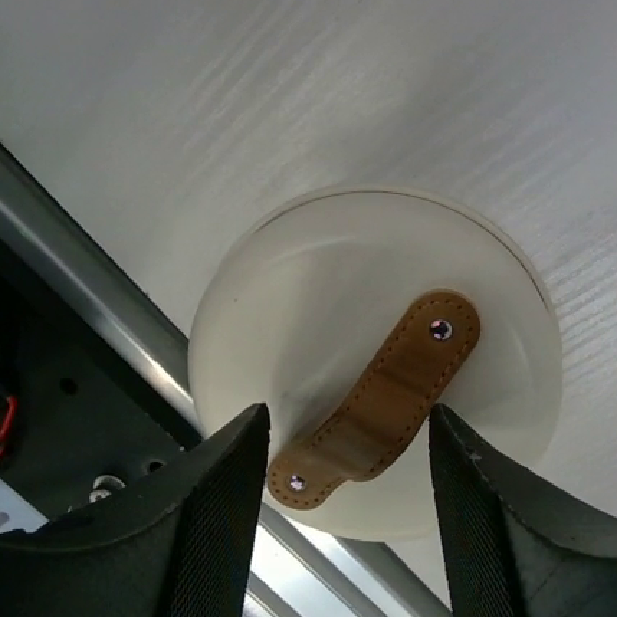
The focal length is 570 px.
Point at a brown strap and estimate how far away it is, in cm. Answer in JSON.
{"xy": [383, 412], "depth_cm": 14.3}
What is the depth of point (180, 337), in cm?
18.4
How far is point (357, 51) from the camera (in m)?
0.141
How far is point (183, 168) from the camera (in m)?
0.161
